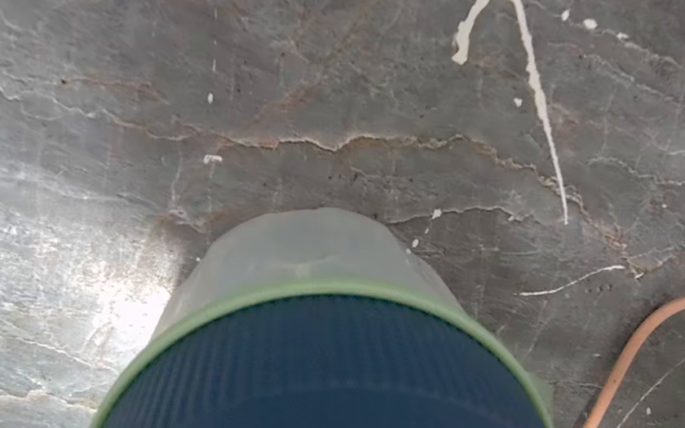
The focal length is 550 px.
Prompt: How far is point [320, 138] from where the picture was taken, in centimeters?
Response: 14.5 cm.

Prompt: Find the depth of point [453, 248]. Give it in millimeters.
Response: 158 mm.

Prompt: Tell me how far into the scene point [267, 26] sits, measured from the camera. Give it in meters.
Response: 0.135 m.

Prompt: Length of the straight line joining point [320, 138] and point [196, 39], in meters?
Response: 0.038 m.

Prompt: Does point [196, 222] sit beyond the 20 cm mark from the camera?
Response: No.

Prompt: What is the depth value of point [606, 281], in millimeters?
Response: 168 mm.

